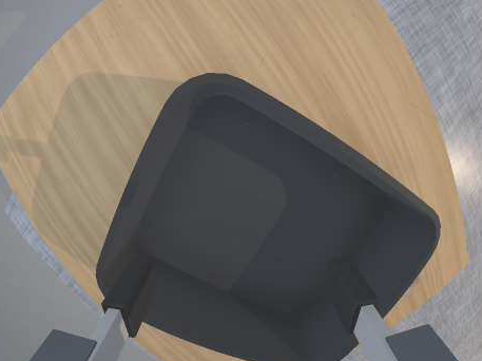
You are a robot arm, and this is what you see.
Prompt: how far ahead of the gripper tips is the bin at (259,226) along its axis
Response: 5.1 in

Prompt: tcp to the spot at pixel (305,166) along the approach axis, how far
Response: 5.2 in

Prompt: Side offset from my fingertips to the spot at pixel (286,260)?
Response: 1.7 in to the right

